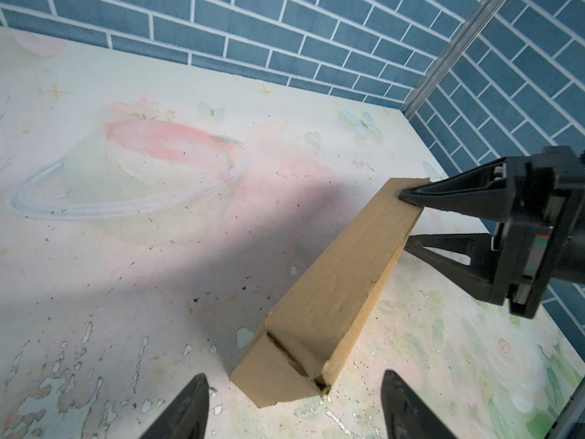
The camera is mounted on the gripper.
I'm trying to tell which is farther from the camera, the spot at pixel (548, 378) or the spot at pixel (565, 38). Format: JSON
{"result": "spot at pixel (565, 38)"}

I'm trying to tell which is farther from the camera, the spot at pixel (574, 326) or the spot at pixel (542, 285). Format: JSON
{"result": "spot at pixel (574, 326)"}

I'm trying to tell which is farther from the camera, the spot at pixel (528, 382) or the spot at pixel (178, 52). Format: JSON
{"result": "spot at pixel (178, 52)"}

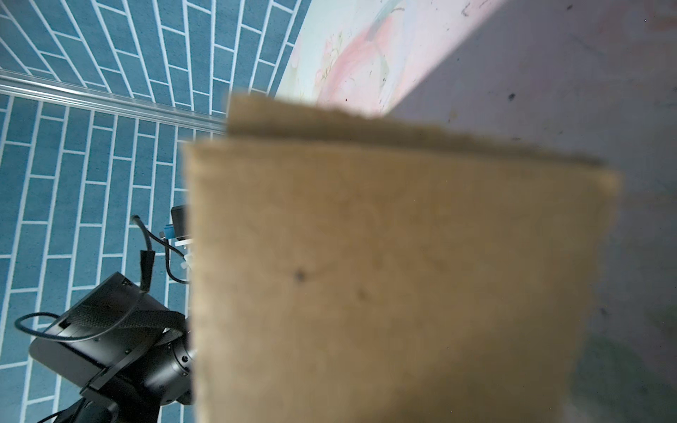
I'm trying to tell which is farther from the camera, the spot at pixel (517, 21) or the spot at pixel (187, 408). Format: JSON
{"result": "spot at pixel (187, 408)"}

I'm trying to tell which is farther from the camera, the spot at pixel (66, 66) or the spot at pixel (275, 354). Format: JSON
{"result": "spot at pixel (66, 66)"}

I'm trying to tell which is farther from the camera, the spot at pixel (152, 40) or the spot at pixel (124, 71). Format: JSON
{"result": "spot at pixel (124, 71)"}

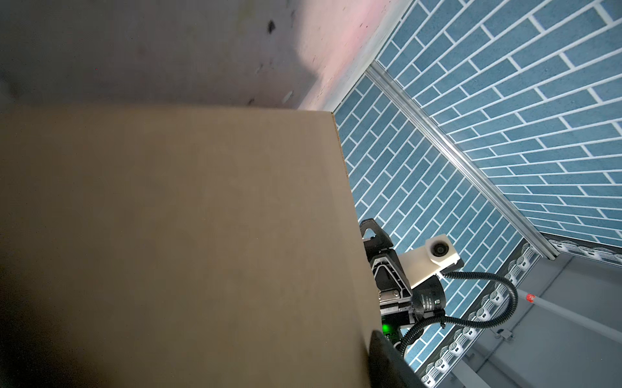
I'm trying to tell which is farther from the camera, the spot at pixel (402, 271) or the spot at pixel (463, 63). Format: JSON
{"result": "spot at pixel (463, 63)"}

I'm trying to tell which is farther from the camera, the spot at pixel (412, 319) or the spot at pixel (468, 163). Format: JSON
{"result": "spot at pixel (468, 163)"}

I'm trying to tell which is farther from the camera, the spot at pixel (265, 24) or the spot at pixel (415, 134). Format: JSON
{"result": "spot at pixel (415, 134)"}

